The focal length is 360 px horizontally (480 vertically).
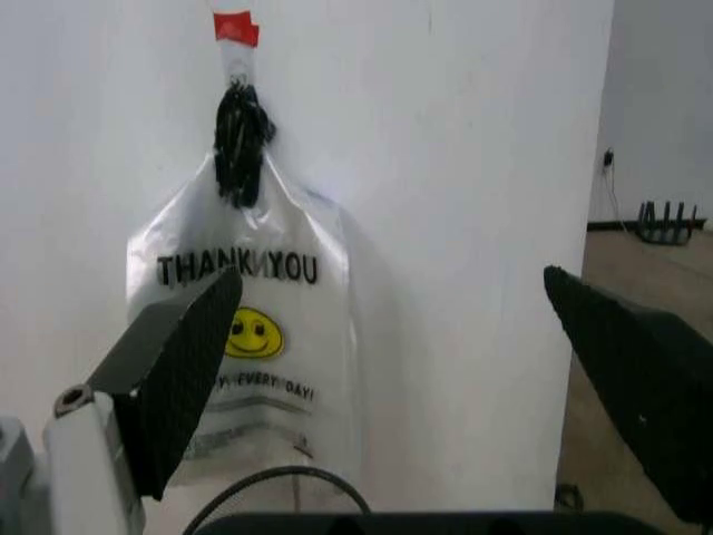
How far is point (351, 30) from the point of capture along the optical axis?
48.7 cm

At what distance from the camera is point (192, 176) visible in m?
0.485

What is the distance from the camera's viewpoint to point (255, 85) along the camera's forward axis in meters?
0.499

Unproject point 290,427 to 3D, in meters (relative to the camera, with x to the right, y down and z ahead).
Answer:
(-0.095, 0.179, 0.551)

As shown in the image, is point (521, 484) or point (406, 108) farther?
point (521, 484)

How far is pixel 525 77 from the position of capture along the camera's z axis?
503 millimetres

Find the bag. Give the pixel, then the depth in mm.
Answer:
[267, 357], 545 mm

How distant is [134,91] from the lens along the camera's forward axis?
500 millimetres

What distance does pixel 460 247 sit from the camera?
1.805ft

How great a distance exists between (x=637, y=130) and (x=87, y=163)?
3.096 m

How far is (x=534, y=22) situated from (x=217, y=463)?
0.655 metres

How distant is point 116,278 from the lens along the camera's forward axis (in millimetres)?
555

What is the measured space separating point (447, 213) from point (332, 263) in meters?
0.190

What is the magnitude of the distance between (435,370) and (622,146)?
2682mm

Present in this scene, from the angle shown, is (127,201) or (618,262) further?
(618,262)

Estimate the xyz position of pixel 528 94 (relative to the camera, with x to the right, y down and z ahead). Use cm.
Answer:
(24.9, -18.7, 50.8)

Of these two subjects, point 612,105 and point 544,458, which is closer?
point 544,458

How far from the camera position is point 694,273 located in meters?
1.963
